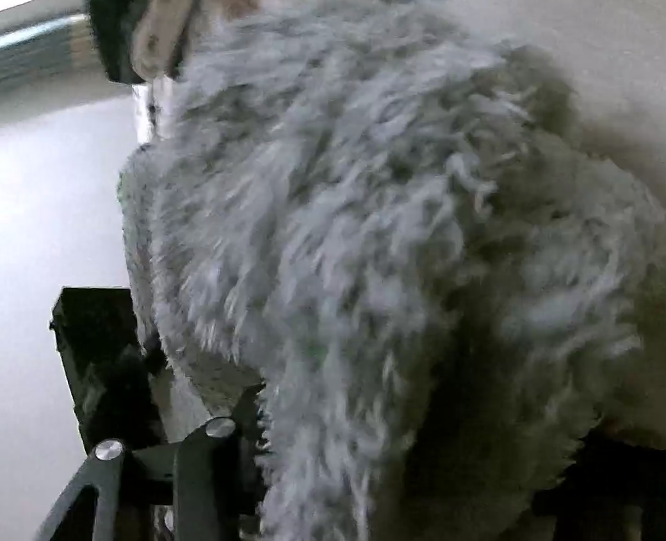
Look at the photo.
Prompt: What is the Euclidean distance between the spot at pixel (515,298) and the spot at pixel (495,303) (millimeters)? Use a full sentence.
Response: The segment joining the spot at pixel (515,298) and the spot at pixel (495,303) has a length of 3 mm.

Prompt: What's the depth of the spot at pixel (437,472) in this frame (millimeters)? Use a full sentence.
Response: Relative to the camera, the spot at pixel (437,472) sits at a depth of 65 mm.

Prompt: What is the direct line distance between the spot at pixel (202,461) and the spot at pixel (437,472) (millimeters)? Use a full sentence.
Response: The estimated distance from the spot at pixel (437,472) to the spot at pixel (202,461) is 48 mm.

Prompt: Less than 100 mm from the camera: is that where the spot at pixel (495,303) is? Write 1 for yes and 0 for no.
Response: 1

